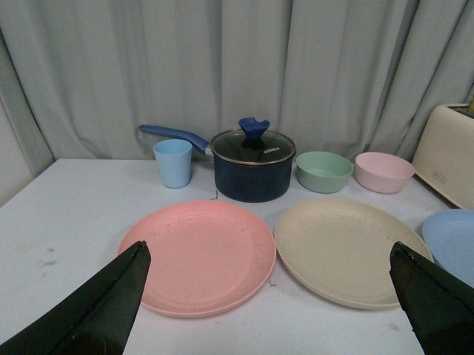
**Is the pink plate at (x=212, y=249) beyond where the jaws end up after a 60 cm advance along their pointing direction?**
No.

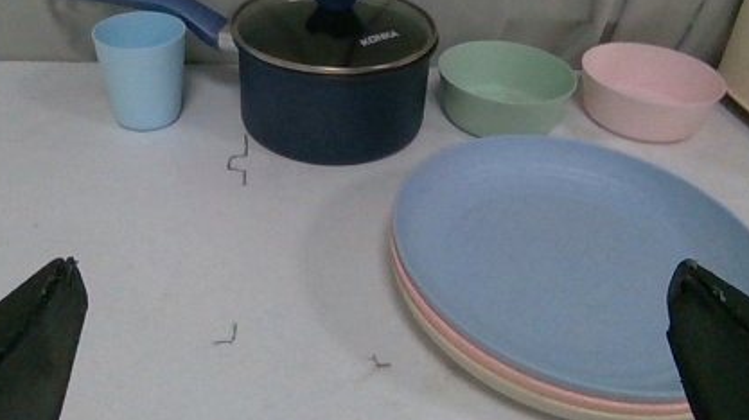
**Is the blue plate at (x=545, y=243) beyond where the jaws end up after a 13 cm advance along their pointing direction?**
Yes.

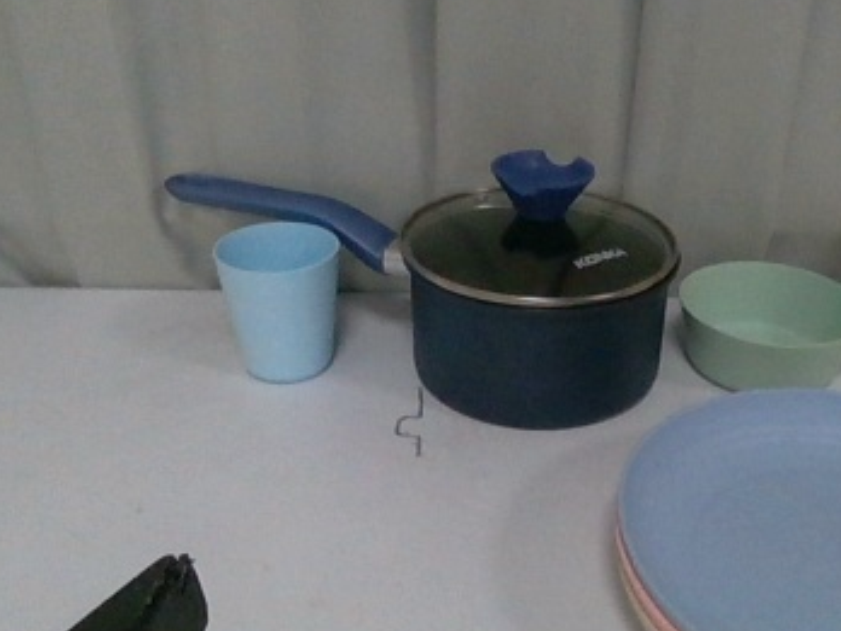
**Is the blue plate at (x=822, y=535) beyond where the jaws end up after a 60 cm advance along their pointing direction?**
No.

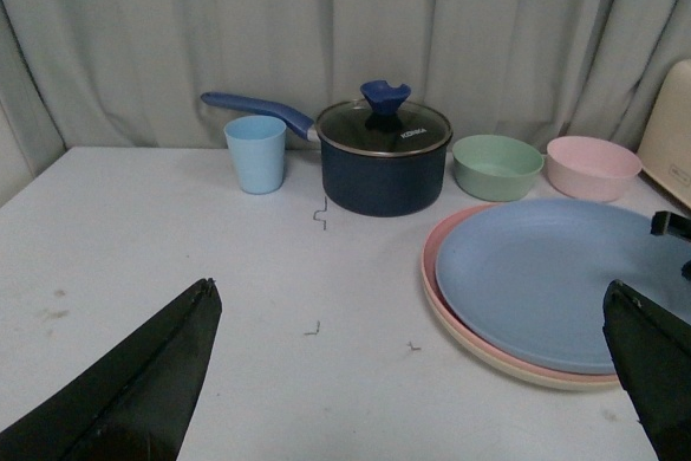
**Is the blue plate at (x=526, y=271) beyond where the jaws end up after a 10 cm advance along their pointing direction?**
Yes.

